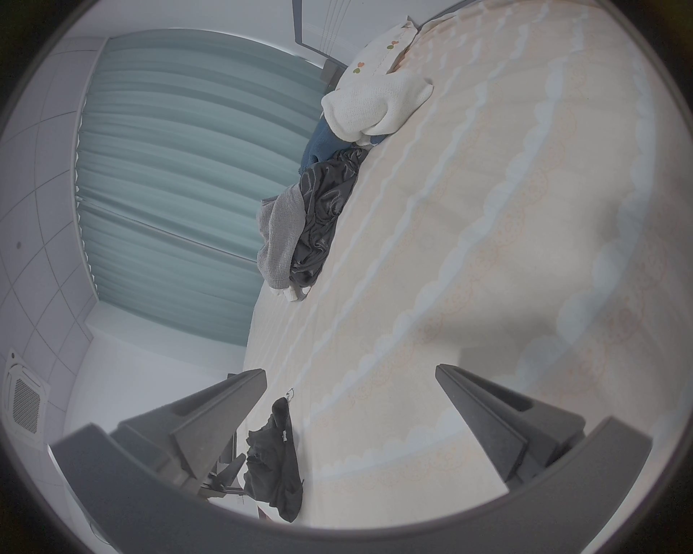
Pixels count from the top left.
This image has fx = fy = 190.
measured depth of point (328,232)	34.5 cm
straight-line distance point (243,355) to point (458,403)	303.3 cm
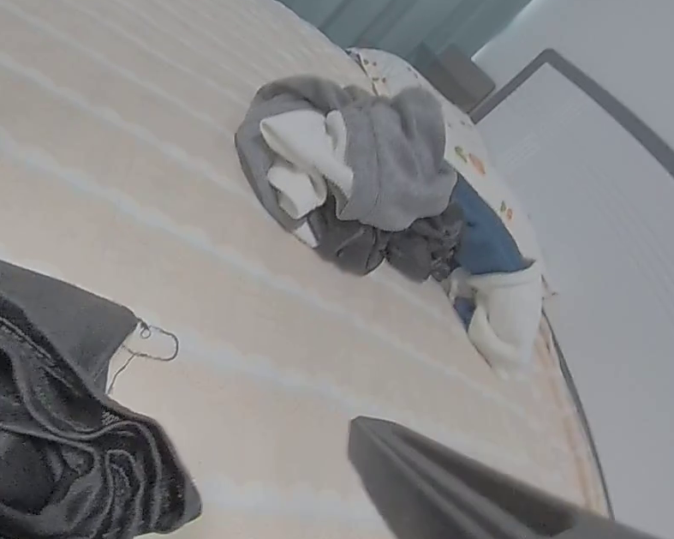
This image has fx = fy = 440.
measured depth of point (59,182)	21.1 cm
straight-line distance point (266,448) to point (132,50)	35.5 cm
